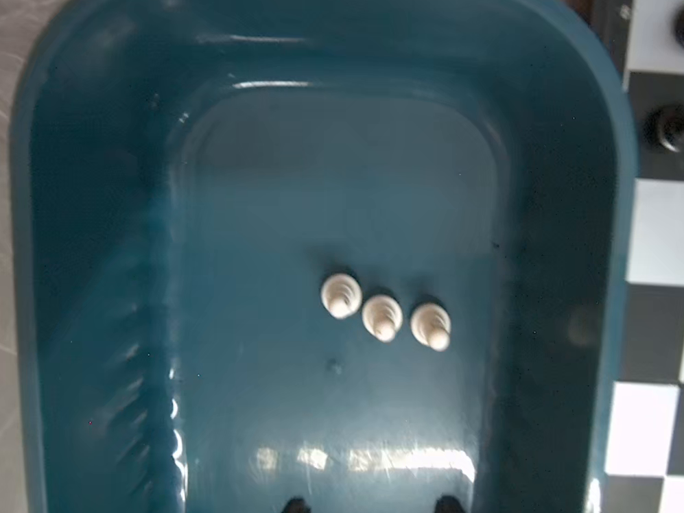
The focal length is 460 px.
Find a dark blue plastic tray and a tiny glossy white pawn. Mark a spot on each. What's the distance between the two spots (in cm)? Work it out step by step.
Dark blue plastic tray: pixel (277, 119), depth ≈ 17.8 cm
Tiny glossy white pawn: pixel (428, 322), depth ≈ 18.4 cm
Offset in the image plane ≈ 9.4 cm
Depth offset = 18.4 - 17.8 = 0.6 cm
Total distance = sqrt(offset in the image plane^2 + depth offset^2) = sqrt(9.4^2 + 0.6^2) = 9.4 cm
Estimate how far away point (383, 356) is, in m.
0.193
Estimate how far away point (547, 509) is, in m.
0.154
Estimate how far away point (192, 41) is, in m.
0.151
